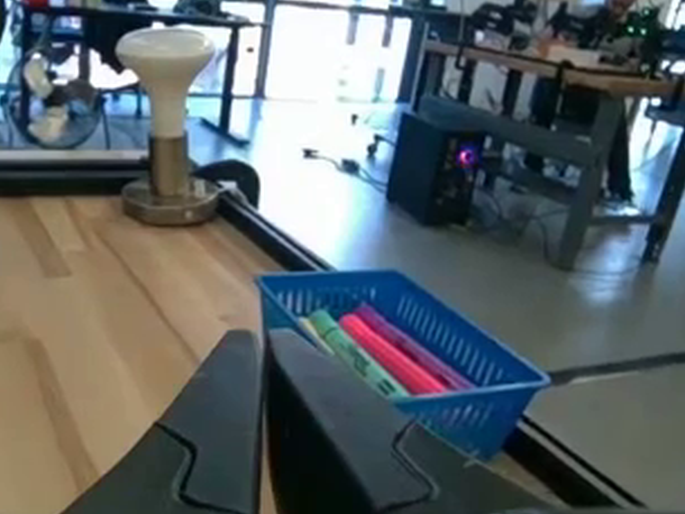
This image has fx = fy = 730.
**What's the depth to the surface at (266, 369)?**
9.3 cm

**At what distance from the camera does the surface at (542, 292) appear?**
302.2 cm

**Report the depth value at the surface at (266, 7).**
484.3 cm

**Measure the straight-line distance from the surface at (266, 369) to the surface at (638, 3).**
422.4 cm

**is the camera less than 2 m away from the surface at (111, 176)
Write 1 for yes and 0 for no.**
1

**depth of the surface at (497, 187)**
388.3 cm

